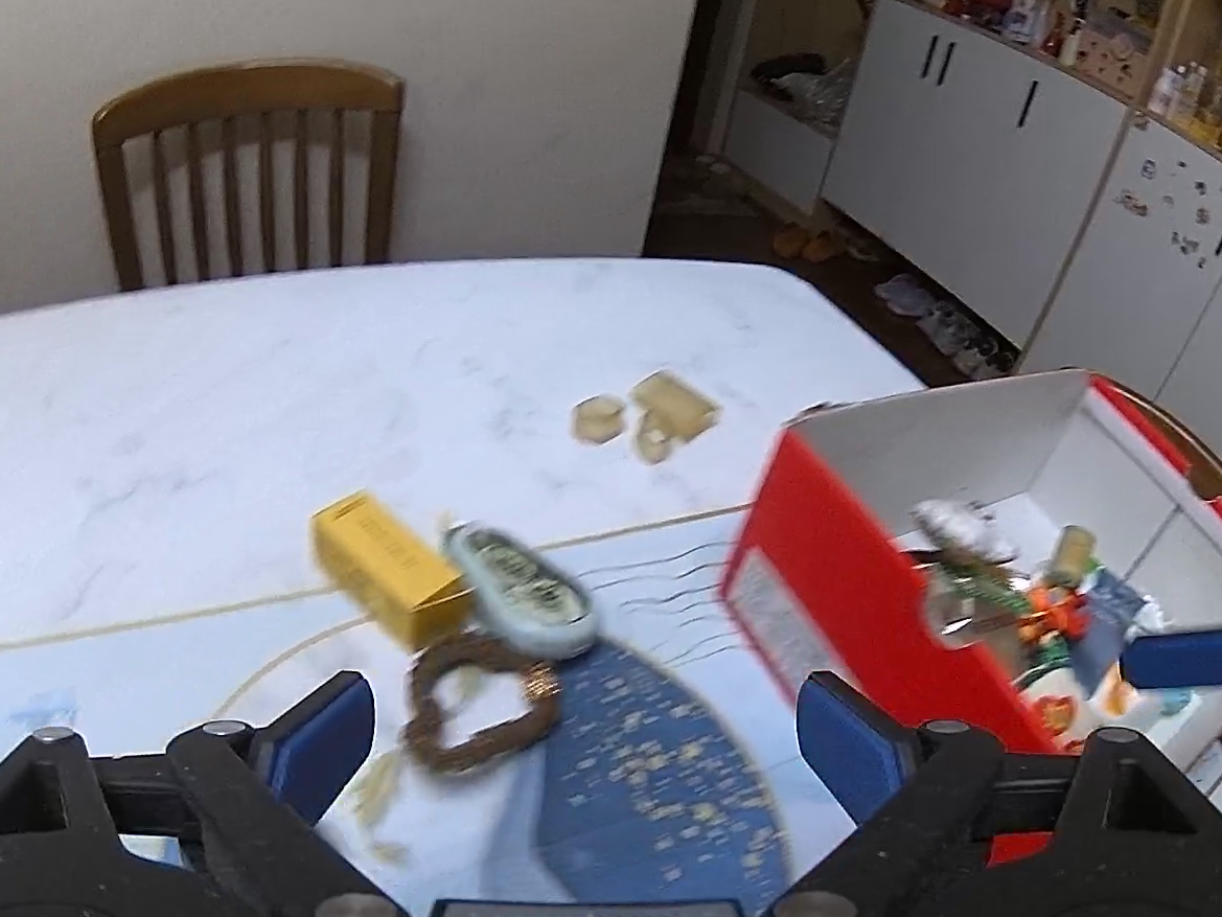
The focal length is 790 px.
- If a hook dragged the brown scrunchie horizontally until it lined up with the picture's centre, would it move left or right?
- right
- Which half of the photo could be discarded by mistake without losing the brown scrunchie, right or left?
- right
